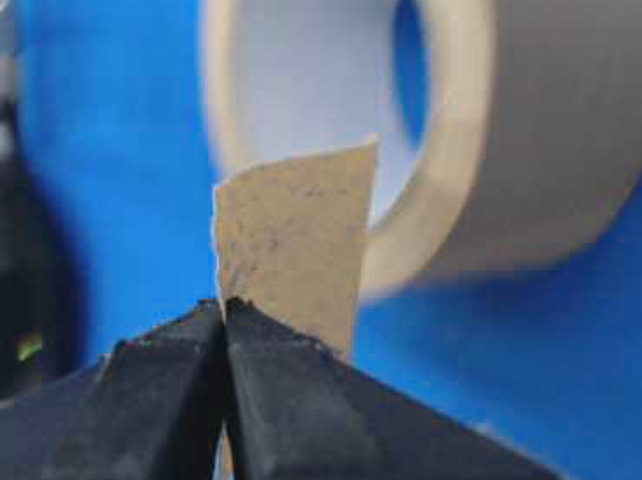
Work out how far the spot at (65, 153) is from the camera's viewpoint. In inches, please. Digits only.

17.1

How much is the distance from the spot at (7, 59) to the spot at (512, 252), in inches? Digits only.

12.8

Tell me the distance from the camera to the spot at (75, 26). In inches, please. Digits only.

16.2

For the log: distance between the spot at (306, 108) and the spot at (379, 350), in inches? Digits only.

2.6

